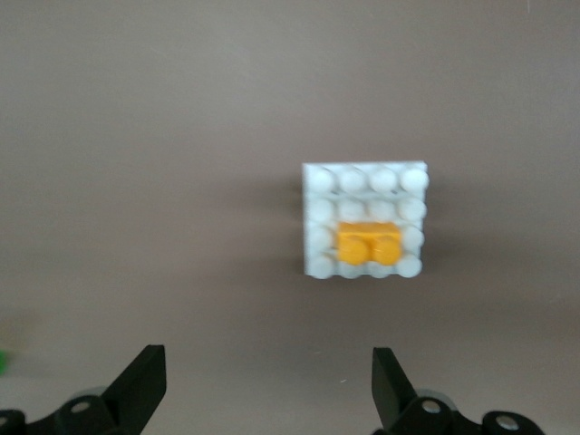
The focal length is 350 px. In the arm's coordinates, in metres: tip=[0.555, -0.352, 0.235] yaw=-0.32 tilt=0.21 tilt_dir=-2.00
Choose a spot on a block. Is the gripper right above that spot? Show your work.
Block: at (369, 244)
Where the gripper would land: (288, 213)
Error right in the image: about 0.084 m
Error up in the image: about -0.021 m
Image right, in the arm's axes = (cos(yaw), sin(yaw)) = (cos(-0.32), sin(-0.32)) = (0.949, -0.315)
Image up, in the arm's axes = (-sin(yaw), cos(yaw)) = (0.315, 0.949)
Move = error right * image right + error up * image up = 0.084 * (0.949, -0.315) + (-0.021) * (0.315, 0.949) = (0.073, -0.046) m
New position = tip + move = (0.555, -0.352) + (0.073, -0.046) = (0.628, -0.398) m
Length of the move = sqrt(0.073^2 + (-0.046)^2) = 0.086 m
Lined up (within 0.02 m)? 0.086 >= 0.02, so no
